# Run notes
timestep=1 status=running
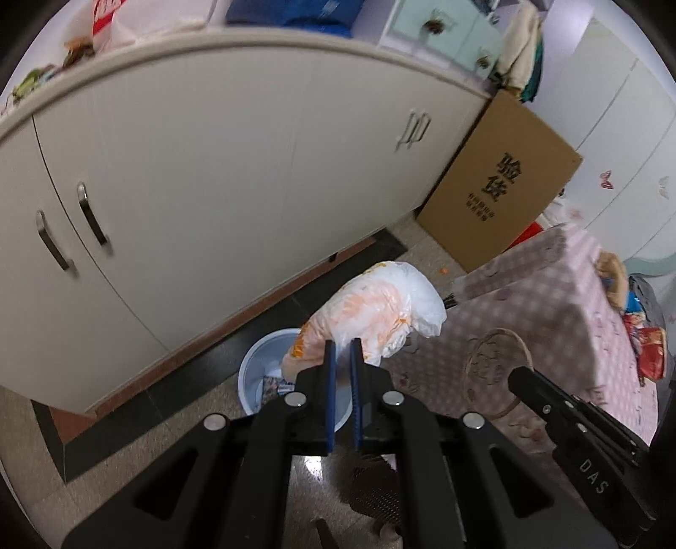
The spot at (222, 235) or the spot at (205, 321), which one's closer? spot at (222, 235)
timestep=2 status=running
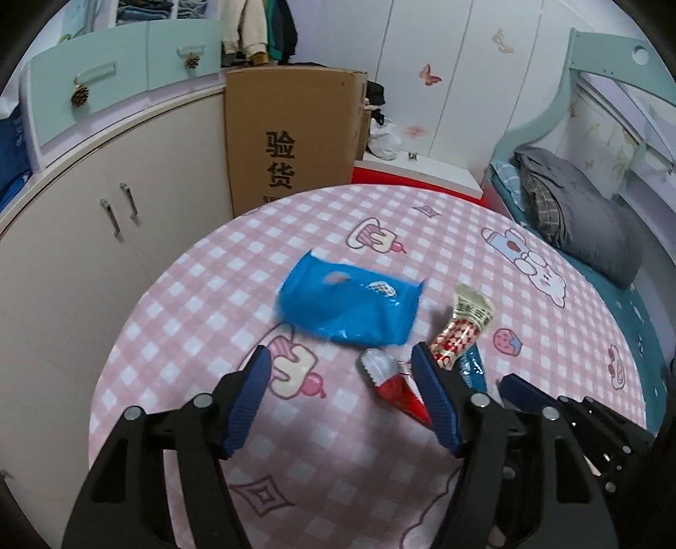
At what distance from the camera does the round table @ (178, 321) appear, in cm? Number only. 15.5
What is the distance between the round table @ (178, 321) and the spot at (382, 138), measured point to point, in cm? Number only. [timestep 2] 127.4
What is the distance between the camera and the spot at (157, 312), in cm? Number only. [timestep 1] 45.2
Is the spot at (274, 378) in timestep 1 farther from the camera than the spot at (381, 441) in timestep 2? yes
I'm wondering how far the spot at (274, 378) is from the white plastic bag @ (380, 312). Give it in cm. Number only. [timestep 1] 66.6
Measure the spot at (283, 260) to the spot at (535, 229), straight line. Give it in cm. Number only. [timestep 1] 135.3
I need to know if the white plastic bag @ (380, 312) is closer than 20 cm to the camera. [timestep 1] yes
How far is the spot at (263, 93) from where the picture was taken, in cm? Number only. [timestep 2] 64.3
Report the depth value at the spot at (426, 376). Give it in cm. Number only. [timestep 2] 9.5
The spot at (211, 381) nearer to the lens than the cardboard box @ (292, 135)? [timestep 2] yes
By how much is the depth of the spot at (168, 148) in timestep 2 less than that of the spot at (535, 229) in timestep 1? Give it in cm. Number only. 60.1
